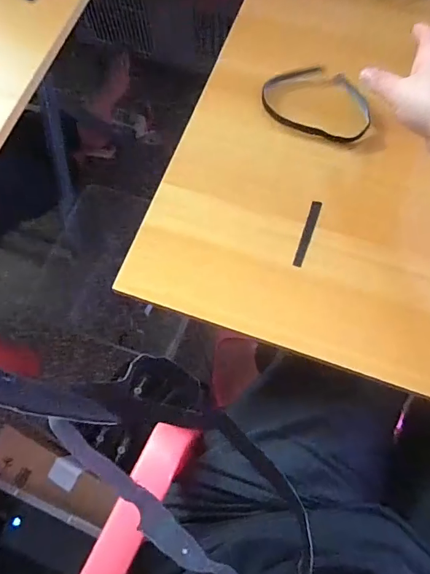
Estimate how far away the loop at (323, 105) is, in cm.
45.0
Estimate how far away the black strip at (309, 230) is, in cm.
39.1
